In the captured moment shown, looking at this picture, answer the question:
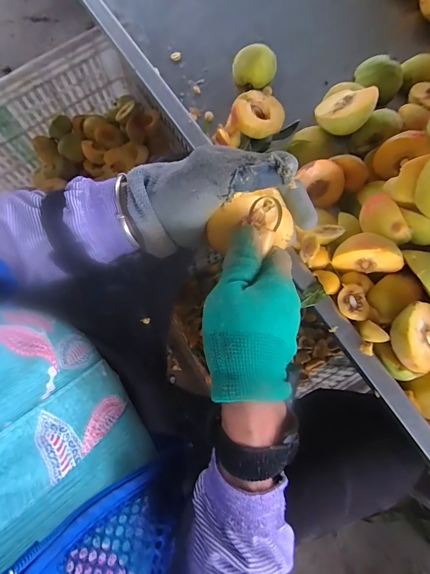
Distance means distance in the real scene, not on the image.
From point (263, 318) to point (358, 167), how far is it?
27.0cm

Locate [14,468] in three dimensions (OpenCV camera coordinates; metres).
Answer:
(-0.106, 0.096, 0.171)

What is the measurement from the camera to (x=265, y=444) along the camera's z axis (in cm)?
19.9

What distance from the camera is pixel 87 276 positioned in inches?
15.50

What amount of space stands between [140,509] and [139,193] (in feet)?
0.706

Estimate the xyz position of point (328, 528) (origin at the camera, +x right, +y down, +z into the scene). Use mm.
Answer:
(116, 245, 328)

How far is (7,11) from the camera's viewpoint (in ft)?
3.253

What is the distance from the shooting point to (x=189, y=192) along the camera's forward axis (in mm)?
232

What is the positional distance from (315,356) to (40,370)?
0.619m

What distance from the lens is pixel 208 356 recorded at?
21.3 cm

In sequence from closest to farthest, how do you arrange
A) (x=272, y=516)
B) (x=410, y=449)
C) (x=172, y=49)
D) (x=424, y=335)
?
1. (x=272, y=516)
2. (x=424, y=335)
3. (x=410, y=449)
4. (x=172, y=49)

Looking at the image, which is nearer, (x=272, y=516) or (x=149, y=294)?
(x=272, y=516)

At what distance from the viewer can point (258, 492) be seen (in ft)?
0.648

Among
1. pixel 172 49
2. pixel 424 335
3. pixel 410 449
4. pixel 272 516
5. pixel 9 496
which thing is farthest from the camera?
pixel 172 49

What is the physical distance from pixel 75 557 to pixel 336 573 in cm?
74.2

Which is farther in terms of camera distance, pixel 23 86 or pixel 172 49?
pixel 23 86

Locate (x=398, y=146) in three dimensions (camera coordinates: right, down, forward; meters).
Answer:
(0.207, -0.158, 0.363)

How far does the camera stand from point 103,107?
2.593ft

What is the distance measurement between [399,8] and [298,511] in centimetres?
72.7

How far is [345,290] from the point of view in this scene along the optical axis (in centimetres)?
33.7

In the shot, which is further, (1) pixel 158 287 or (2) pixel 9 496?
(1) pixel 158 287

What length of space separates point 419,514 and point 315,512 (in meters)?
0.510

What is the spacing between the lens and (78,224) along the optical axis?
255 mm
